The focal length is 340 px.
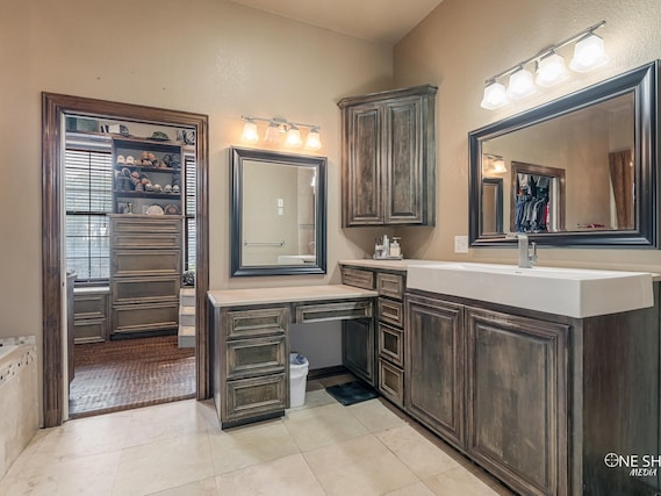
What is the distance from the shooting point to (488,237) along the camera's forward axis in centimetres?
230

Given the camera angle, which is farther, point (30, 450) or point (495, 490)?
point (30, 450)

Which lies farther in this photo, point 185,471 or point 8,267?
point 8,267

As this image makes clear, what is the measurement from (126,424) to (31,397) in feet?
1.87

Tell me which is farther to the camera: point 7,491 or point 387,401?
point 387,401

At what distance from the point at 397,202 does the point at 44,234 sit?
2.49 meters

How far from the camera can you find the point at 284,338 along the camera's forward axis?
224 centimetres

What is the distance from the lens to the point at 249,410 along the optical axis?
2.14 meters

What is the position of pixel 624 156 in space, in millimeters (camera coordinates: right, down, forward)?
(1405, -439, 1620)

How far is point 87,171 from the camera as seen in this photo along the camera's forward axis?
456 cm

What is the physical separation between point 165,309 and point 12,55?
2.96 metres

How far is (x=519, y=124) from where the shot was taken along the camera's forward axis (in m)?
2.09

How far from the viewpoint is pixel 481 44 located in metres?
2.34

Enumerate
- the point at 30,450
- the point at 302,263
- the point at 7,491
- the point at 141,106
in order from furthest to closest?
the point at 302,263, the point at 141,106, the point at 30,450, the point at 7,491

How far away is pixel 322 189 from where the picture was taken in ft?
9.62

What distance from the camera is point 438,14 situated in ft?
8.89

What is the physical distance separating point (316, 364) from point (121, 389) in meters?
1.58

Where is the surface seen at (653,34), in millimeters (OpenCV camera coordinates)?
(1451, -960, 1524)

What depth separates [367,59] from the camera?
10.4 feet

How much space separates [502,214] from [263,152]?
1826 millimetres

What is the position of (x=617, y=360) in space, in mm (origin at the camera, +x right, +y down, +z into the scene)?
(1163, 457, 1373)

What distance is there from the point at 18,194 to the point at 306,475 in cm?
239

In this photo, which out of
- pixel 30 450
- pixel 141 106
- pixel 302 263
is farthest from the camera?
pixel 302 263
